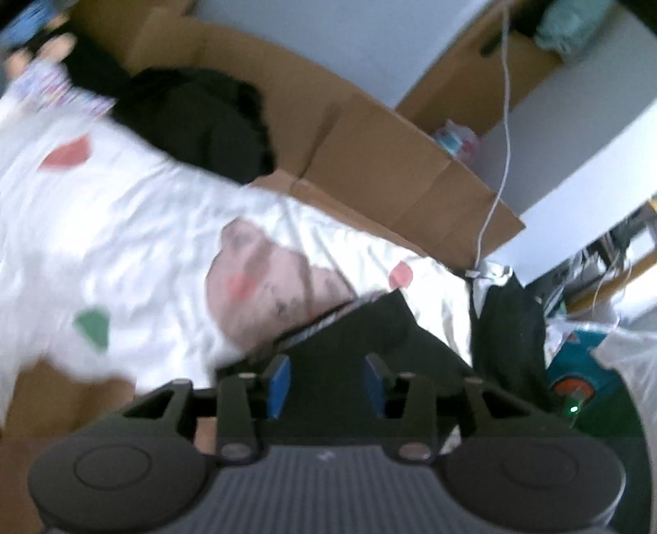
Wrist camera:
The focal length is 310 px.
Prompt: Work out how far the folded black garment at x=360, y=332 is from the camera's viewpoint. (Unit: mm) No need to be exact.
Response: 408

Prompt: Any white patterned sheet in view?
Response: Yes.

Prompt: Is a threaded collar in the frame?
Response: No.

